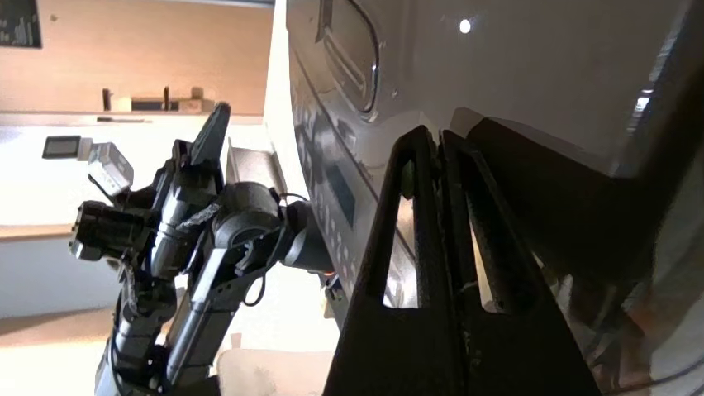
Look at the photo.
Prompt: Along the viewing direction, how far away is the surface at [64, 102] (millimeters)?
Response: around 2620 mm

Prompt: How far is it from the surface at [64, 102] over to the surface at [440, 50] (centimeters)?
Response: around 286.6 cm

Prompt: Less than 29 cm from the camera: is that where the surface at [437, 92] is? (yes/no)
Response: yes

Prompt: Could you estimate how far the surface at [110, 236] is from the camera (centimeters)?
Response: around 60.2 cm

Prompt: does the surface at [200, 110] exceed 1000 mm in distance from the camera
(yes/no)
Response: yes

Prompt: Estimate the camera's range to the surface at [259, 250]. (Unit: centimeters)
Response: around 63.5 cm

